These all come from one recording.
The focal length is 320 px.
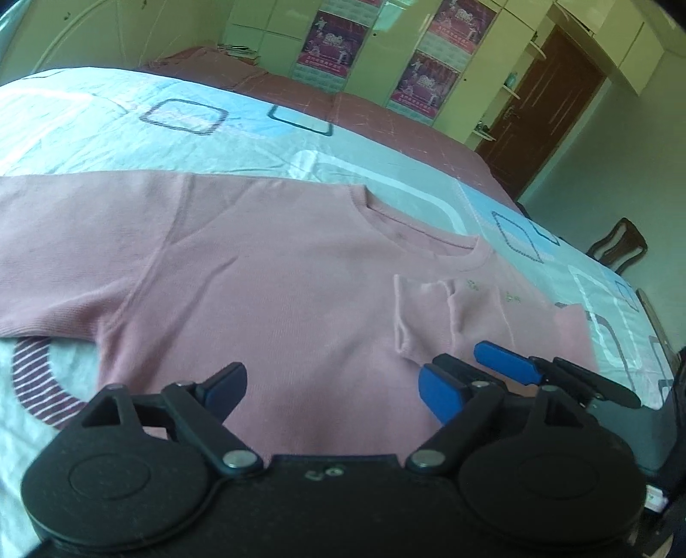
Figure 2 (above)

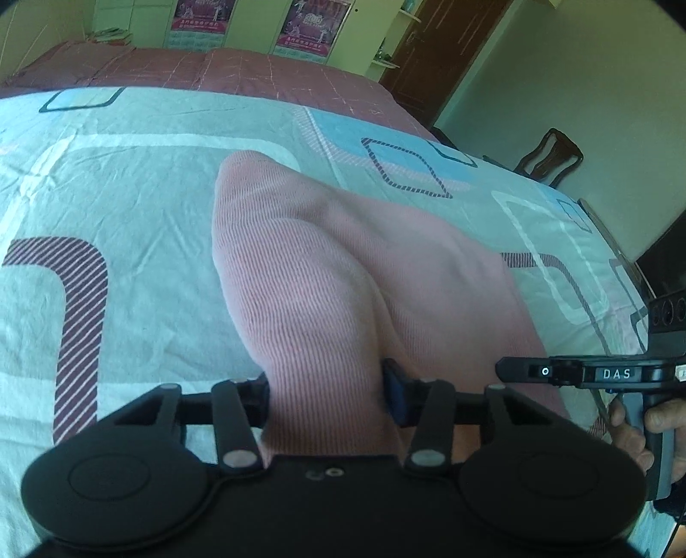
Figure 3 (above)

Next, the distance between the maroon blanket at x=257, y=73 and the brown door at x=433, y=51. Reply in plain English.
The 3D distance between the maroon blanket at x=257, y=73 and the brown door at x=433, y=51 comes to 225.6 cm.
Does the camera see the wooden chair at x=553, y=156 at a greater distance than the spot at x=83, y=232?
yes
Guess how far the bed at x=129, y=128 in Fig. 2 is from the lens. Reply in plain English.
The bed at x=129, y=128 in Fig. 2 sits 28.5 cm from the camera.
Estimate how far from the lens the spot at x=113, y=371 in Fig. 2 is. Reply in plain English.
The spot at x=113, y=371 in Fig. 2 appears at a camera distance of 14.0 cm.
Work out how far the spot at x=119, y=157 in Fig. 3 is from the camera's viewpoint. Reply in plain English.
Relative to the camera, the spot at x=119, y=157 in Fig. 3 sits at a depth of 20.7 cm.
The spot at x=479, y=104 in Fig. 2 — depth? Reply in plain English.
In camera coordinates, the spot at x=479, y=104 in Fig. 2 has a depth of 204.4 cm.
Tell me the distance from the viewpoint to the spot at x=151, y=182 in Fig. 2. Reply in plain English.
The camera is separated from the spot at x=151, y=182 in Fig. 2 by 24.5 cm.
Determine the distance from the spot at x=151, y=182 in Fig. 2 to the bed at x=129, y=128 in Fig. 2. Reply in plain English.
As the crow flies, the spot at x=151, y=182 in Fig. 2 to the bed at x=129, y=128 in Fig. 2 is 12.9 cm.
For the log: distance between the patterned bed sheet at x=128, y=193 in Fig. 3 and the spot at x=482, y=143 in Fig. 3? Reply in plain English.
Going straight from the patterned bed sheet at x=128, y=193 in Fig. 3 to the spot at x=482, y=143 in Fig. 3 covers 315.2 cm.
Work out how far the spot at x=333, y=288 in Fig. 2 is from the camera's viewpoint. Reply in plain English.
The camera sees the spot at x=333, y=288 in Fig. 2 at a depth of 24.9 cm.
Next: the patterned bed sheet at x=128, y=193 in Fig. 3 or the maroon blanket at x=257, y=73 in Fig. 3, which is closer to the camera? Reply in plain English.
Comparing how far the patterned bed sheet at x=128, y=193 in Fig. 3 and the maroon blanket at x=257, y=73 in Fig. 3 are from the camera, the nearer is the patterned bed sheet.
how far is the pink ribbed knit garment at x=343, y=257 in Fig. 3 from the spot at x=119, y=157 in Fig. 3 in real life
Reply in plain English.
A string stretched from the spot at x=119, y=157 in Fig. 3 to the pink ribbed knit garment at x=343, y=257 in Fig. 3 would measure 21.7 cm.
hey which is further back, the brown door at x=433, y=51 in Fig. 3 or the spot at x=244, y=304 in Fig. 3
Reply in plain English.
Out of the brown door at x=433, y=51 in Fig. 3 and the spot at x=244, y=304 in Fig. 3, the one further from the camera is the brown door at x=433, y=51 in Fig. 3.
